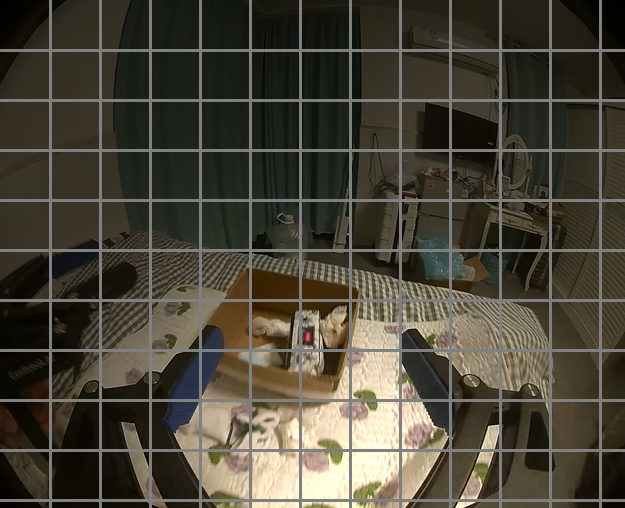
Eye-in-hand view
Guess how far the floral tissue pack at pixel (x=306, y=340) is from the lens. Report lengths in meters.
About 0.35 metres.
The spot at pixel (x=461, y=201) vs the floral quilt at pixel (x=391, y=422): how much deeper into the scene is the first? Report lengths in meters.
By about 1.24 metres.
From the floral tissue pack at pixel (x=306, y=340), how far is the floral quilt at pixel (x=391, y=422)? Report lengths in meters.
Roughly 0.19 metres in a straight line.
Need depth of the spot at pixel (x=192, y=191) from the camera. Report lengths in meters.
About 1.32 metres from the camera.
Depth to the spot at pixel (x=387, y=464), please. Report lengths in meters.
That's 0.24 metres.
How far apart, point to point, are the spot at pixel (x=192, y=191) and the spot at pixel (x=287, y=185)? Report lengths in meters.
About 1.04 metres, straight-line.
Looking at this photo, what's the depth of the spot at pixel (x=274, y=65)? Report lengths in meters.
It's about 1.61 metres away.
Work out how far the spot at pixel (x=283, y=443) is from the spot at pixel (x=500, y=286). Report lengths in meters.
It's about 2.18 metres.
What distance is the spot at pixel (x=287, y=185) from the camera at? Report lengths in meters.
Estimated at 2.18 metres.
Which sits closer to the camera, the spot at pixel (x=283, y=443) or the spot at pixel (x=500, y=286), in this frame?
That would be the spot at pixel (x=283, y=443).
